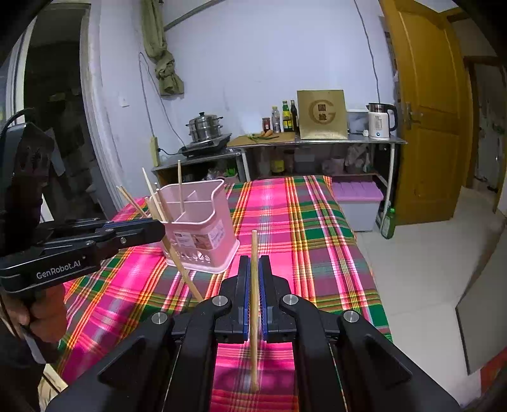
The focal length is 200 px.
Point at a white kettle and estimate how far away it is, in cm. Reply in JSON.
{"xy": [378, 124], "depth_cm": 90.2}
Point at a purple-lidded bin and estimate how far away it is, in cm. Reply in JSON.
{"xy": [358, 193], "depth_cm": 123.6}
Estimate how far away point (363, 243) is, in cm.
122.4
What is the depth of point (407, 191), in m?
1.113
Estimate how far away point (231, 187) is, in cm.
67.1
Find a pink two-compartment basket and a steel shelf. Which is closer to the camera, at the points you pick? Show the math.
Pink two-compartment basket: at (199, 228), depth ≈ 28.8 cm
Steel shelf: at (317, 141), depth ≈ 104.2 cm
Depths: 28.8 < 104.2
Closer to the camera: pink two-compartment basket
